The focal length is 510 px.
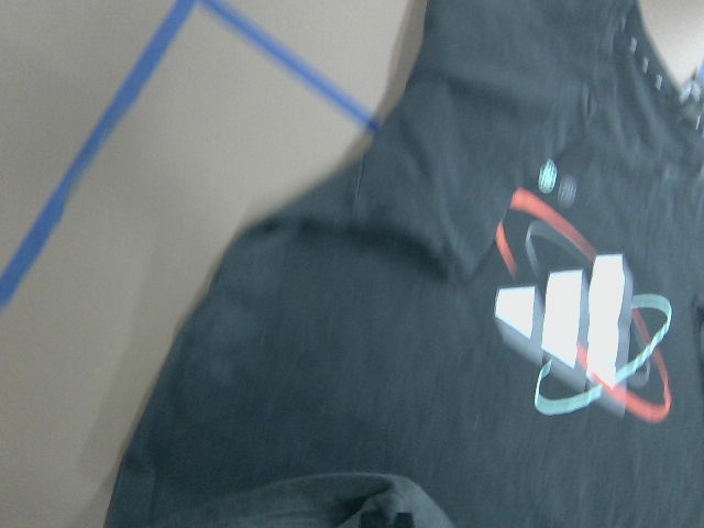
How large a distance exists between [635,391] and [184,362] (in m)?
0.38

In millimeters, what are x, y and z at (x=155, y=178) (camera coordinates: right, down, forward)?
(-112, -50, 291)

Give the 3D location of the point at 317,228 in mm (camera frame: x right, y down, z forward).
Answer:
(-22, -25, 326)

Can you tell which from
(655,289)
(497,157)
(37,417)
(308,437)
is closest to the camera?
(37,417)

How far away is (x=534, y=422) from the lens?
1.257ft

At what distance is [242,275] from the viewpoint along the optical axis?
0.31 m

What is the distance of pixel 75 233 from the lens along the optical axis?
27.5 cm

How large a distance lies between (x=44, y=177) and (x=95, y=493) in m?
0.17

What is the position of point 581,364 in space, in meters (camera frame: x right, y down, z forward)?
(0.185, 0.079, 0.413)

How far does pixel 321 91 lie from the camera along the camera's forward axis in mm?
331

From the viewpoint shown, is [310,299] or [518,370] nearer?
[310,299]

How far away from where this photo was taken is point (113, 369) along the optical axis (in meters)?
0.28

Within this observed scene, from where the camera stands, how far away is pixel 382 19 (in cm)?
34.9

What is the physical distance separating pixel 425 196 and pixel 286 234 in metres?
0.10

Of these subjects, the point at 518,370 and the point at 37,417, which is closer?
the point at 37,417

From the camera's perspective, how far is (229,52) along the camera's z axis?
308 mm

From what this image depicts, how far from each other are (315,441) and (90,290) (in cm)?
15.7

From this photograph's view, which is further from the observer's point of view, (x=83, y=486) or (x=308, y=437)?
(x=308, y=437)

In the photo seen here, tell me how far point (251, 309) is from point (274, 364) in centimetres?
3.6

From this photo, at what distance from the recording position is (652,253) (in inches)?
17.86

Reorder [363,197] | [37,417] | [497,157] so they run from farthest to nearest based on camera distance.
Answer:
[497,157], [363,197], [37,417]

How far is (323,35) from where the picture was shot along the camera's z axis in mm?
332

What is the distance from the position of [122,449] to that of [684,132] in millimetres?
519
